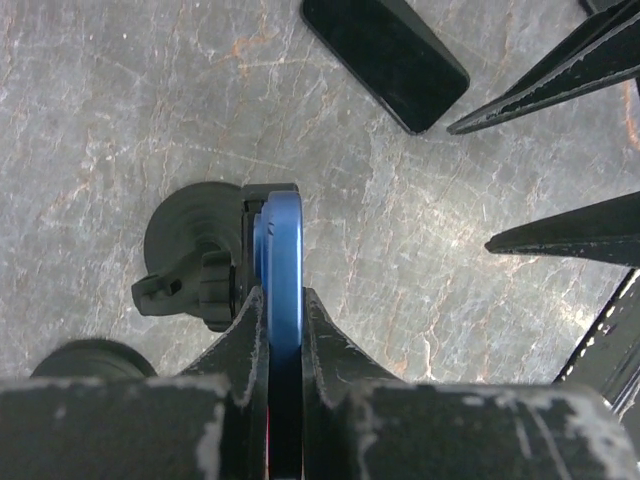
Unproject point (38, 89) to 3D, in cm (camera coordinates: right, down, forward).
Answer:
(-22.3, -11.9, 32.8)

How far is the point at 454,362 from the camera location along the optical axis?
399 millimetres

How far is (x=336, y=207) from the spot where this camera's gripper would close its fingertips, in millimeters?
228

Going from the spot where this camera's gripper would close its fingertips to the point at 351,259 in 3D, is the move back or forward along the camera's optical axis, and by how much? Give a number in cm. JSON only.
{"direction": "forward", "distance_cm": 22.8}

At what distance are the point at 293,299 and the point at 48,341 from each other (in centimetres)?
34.5

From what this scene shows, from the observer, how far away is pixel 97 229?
34.4cm

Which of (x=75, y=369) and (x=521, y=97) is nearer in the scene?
(x=521, y=97)

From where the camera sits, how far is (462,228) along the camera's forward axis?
388 mm

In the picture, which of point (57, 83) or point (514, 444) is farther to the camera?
point (57, 83)

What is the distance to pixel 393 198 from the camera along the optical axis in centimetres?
37.7

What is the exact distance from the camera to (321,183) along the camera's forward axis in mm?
367

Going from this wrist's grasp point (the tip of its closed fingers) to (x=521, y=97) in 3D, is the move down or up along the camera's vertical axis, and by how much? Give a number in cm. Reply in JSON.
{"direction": "up", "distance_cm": 7.4}

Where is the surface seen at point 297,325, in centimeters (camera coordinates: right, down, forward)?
(-0.5, 1.8, 9.2)

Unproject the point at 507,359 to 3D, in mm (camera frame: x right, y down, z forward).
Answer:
(172, 110, 406)

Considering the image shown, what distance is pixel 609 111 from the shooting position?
1.305 feet

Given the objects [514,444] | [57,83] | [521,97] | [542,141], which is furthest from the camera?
[542,141]

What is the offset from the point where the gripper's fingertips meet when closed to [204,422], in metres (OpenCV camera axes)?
(0.001, -0.005, -0.116)

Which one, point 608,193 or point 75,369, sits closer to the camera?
point 75,369

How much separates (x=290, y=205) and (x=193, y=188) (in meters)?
0.275

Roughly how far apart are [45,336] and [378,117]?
33.4cm

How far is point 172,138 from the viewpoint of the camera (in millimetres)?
346

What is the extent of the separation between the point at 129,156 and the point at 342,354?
31.4 centimetres

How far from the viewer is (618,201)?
0.198 meters

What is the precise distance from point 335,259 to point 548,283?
19.9cm

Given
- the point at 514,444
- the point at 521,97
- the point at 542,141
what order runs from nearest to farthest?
the point at 514,444, the point at 521,97, the point at 542,141

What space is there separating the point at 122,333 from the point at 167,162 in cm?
14.8

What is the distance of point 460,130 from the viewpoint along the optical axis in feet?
0.641
